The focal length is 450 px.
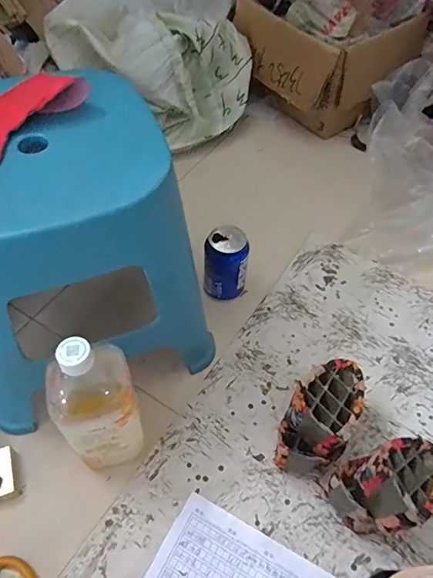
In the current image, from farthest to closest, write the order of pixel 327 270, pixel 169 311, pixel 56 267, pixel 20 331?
pixel 327 270 → pixel 20 331 → pixel 169 311 → pixel 56 267

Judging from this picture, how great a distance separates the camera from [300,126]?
1012 millimetres

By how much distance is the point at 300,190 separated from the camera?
0.883 meters

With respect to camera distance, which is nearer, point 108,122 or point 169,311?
point 108,122

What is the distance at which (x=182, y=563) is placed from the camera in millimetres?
492

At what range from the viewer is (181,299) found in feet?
1.780

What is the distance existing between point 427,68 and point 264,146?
1.129 ft

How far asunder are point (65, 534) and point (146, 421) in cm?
15.1

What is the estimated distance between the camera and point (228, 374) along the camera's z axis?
62.7cm

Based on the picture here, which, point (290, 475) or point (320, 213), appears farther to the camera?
point (320, 213)

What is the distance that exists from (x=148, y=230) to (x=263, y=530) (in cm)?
36.7

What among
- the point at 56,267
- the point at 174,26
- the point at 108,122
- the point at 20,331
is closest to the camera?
the point at 56,267

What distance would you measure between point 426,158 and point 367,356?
1.317ft

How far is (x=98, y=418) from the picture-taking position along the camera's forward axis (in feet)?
1.404

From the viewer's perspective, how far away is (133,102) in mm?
479

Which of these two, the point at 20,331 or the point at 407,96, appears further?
the point at 407,96

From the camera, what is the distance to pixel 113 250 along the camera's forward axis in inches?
16.39

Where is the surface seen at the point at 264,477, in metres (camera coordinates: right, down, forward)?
(0.059, 0.232, 0.549)

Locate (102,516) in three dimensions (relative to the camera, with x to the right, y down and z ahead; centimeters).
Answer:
(-13.3, 26.4, 51.7)

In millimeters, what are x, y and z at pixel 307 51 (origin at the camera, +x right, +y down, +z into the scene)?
(173, -451, 845)

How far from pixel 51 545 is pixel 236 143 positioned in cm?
79.2

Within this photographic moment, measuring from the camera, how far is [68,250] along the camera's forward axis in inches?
15.47

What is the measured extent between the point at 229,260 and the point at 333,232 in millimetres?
262
